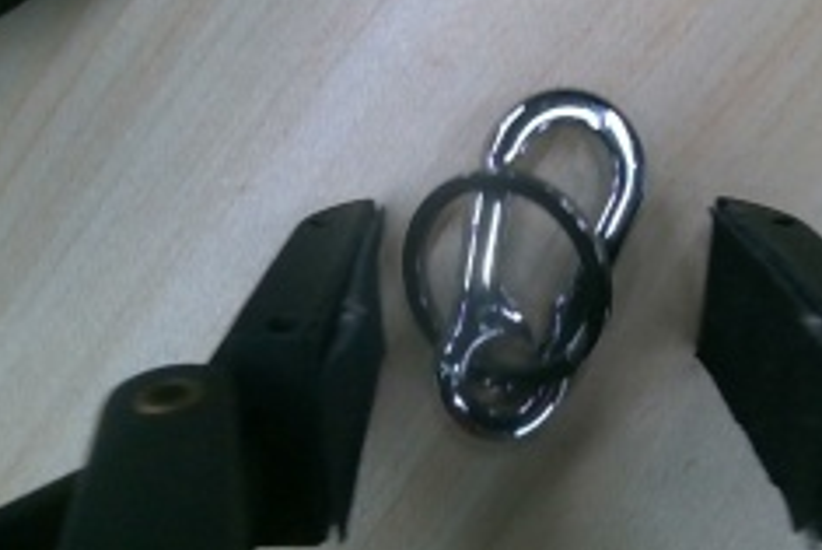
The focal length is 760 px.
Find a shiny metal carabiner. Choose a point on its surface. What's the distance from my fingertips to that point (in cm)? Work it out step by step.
Where the fingertips would meet: pixel (537, 261), depth ≈ 11.4 cm
Shiny metal carabiner: pixel (505, 373), depth ≈ 10.8 cm
Ahead = object depth - fingertip depth = 10.8 - 11.4 = -0.6 cm
Right of the fingertips ≈ -0.5 cm
Down from the fingertips ≈ 1.6 cm
Total distance = sqrt(ahead^2 + right^2 + down^2) = sqrt((-0.6)^2 + (-0.5)^2 + 1.6^2) = 1.8 cm
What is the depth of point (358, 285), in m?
0.083
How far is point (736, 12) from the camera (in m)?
0.114
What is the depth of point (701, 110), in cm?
11.3
